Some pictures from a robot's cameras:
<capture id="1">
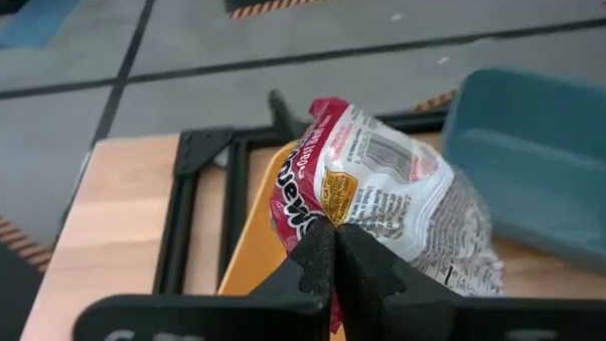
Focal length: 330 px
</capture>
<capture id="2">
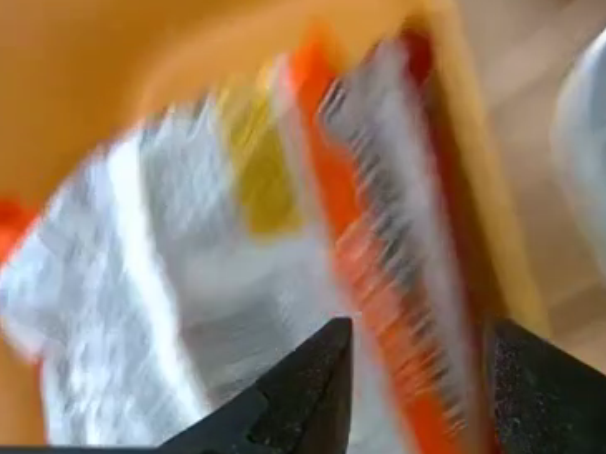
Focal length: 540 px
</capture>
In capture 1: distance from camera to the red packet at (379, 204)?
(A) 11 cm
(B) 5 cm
(A)

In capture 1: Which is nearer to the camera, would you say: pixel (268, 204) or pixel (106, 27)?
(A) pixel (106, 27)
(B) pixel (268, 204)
(B)

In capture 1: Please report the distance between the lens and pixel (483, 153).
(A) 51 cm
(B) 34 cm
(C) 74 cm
(B)

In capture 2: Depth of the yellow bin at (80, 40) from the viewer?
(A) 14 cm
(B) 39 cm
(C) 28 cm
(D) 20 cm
(D)

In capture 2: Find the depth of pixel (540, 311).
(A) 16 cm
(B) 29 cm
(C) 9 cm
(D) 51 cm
(A)

